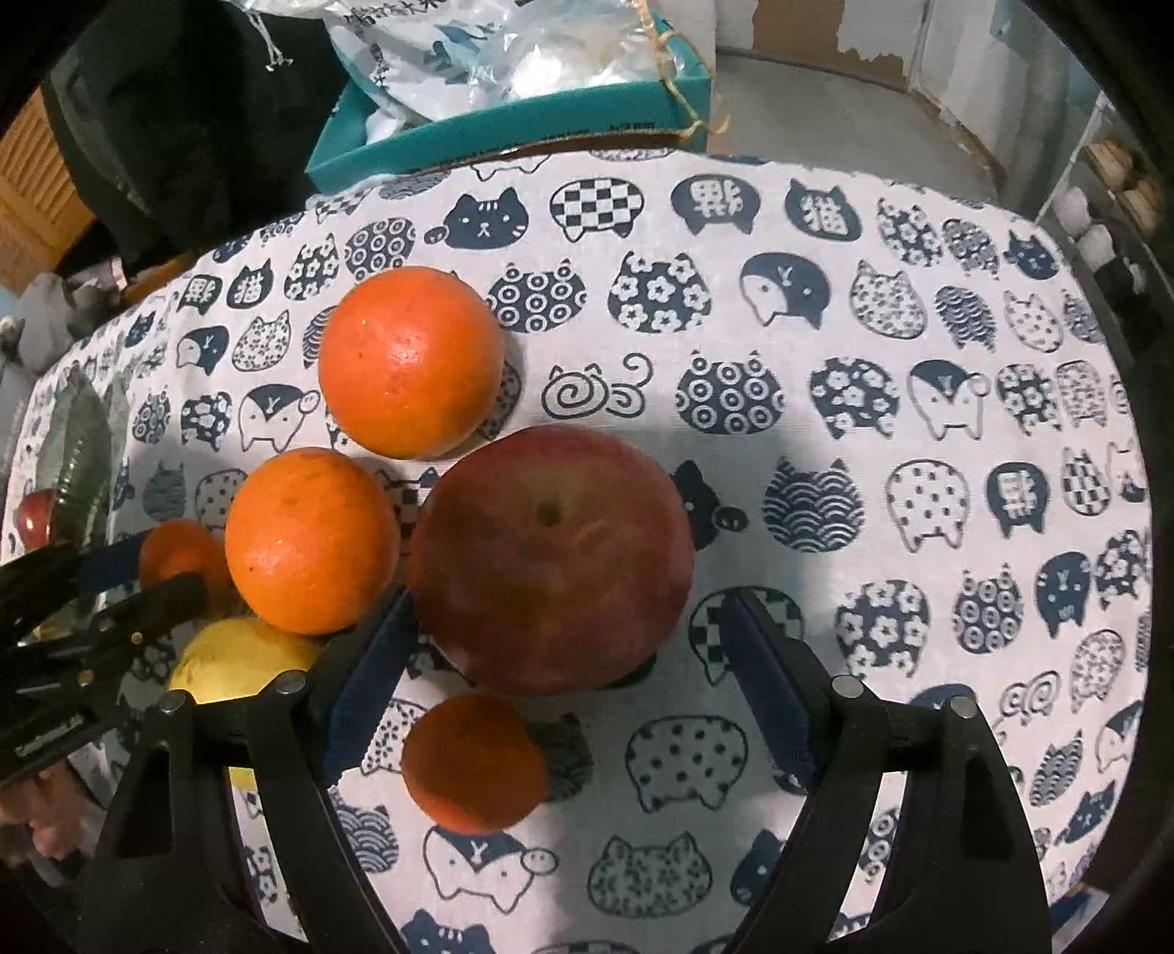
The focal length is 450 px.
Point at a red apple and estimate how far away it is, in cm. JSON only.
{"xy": [551, 558], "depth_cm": 9.4}
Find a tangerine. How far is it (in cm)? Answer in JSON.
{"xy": [474, 764], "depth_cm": 10.1}
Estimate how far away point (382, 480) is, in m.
0.169
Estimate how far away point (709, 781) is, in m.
0.119
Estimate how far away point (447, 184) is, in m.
0.186
